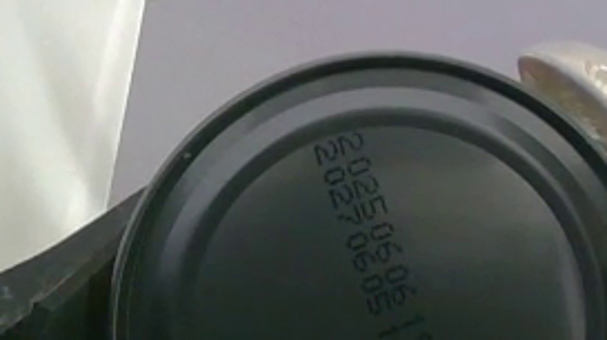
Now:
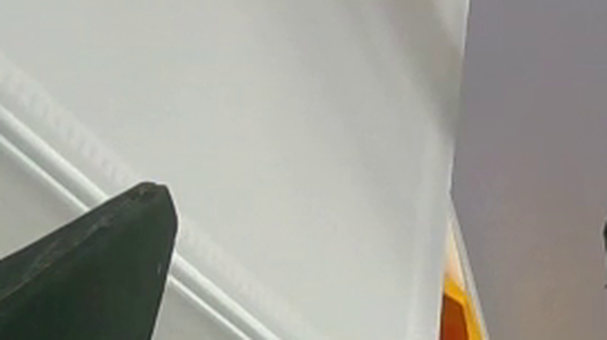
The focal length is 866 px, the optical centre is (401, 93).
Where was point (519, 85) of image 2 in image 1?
hidden
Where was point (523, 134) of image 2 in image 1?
hidden
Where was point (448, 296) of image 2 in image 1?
out of view
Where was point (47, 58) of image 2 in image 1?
out of view
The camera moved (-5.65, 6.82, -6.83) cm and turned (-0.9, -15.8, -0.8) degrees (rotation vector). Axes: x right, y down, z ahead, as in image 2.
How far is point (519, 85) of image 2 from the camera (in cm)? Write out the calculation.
In image 1: hidden, so can't triangulate
Estimated depth ≈ 88.4 cm
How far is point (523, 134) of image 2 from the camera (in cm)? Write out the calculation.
In image 1: hidden, so can't triangulate
Estimated depth ≈ 88.0 cm
